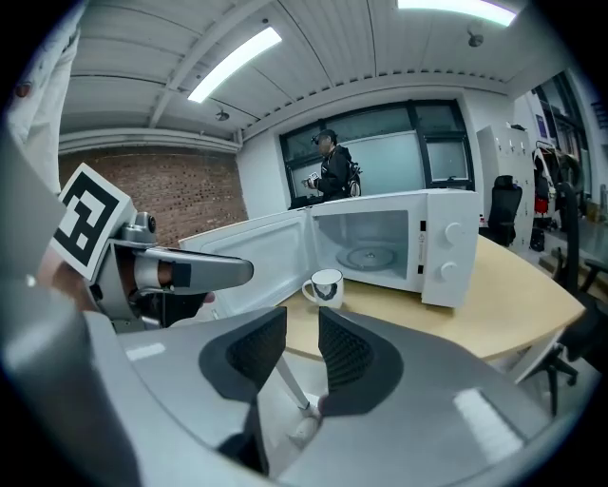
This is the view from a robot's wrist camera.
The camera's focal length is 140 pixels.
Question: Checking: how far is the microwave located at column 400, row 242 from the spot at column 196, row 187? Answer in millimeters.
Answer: My estimate is 3219 mm.

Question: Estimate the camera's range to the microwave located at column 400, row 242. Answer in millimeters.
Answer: The camera is 513 mm from the microwave located at column 400, row 242.

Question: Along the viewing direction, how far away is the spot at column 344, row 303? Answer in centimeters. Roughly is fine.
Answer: Depth: 35 cm.

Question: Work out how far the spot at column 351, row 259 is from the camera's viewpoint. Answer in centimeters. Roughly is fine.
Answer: It's 50 cm away.

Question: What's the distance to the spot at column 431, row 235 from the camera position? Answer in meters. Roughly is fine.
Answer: About 0.22 m from the camera.

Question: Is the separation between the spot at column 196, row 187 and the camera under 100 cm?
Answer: no

